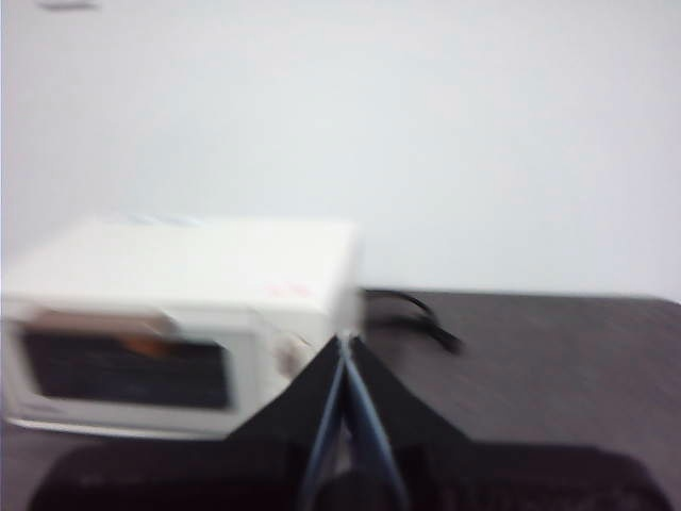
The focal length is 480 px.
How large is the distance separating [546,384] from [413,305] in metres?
0.249

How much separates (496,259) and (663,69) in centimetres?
37.0

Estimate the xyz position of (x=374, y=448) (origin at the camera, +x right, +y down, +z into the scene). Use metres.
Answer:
(0.005, 0.035, 0.088)

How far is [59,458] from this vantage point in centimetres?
52.4

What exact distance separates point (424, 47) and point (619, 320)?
52.2 centimetres

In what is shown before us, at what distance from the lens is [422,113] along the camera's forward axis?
745 millimetres

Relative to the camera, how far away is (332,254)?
0.512m

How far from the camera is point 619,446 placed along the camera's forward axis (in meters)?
0.535

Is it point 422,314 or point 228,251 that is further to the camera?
point 422,314

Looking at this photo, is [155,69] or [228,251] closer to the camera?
[228,251]

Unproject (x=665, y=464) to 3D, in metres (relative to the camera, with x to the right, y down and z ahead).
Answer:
(0.337, 0.224, 0.510)

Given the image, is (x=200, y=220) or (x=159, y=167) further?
(x=159, y=167)

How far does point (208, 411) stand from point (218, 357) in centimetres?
7.7

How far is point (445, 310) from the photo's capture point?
2.628ft

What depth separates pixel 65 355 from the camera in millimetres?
493

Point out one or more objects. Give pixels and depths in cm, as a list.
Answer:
- oven [182, 320]: 44.1 cm

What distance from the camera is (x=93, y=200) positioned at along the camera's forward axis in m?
0.844

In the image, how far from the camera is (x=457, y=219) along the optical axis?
81.3 centimetres
